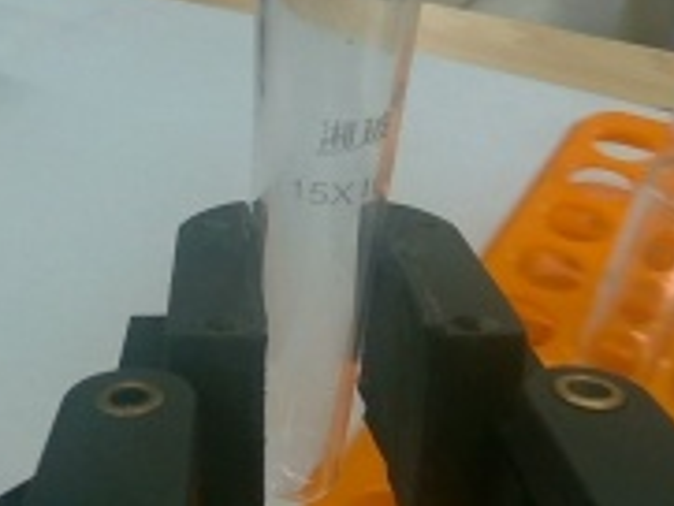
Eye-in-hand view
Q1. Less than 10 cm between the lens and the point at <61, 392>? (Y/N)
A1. N

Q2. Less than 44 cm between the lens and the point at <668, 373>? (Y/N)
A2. Y

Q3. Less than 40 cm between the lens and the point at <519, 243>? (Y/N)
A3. Y

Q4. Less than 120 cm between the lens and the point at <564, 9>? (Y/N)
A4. N

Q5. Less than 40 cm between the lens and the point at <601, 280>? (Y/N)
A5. Y

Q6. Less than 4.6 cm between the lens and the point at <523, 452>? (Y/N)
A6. N

